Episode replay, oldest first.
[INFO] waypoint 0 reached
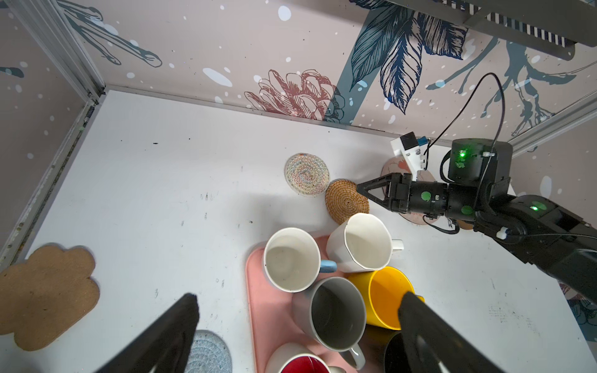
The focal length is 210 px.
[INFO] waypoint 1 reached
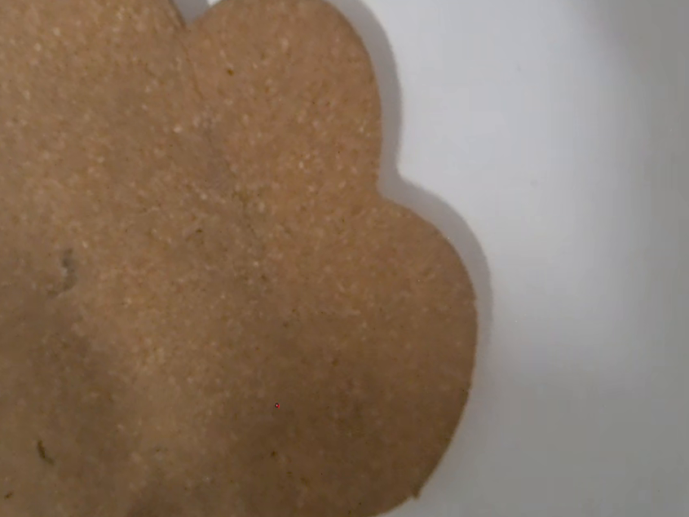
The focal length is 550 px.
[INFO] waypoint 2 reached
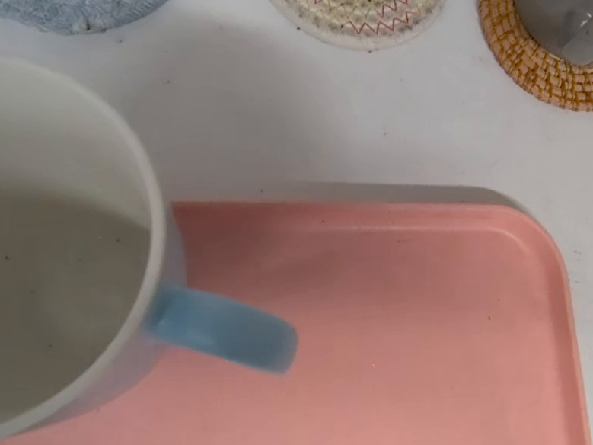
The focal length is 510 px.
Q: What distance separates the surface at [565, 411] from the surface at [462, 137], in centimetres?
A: about 13.4 cm
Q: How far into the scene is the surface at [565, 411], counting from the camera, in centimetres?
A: about 22.0 cm
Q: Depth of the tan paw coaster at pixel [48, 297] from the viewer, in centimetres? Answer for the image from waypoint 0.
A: about 29.4 cm
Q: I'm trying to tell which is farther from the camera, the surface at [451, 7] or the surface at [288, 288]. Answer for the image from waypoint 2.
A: the surface at [451, 7]
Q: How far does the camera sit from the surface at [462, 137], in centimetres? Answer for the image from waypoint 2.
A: about 25.7 cm
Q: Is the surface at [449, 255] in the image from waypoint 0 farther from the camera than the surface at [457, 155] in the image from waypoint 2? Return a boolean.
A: true
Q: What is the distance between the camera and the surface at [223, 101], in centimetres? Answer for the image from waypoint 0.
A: about 53.7 cm
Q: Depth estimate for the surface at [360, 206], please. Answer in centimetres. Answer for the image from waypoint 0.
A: about 48.3 cm
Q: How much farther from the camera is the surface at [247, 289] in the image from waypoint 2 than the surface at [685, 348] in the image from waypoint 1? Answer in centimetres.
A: 12.6 cm
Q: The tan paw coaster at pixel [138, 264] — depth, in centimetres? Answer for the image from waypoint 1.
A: about 9.1 cm
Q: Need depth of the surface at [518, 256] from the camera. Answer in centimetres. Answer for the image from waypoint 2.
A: about 23.8 cm
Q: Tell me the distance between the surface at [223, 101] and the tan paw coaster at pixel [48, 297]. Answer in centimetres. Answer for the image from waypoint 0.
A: about 45.0 cm
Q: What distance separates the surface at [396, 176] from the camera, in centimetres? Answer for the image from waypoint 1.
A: about 9.9 cm
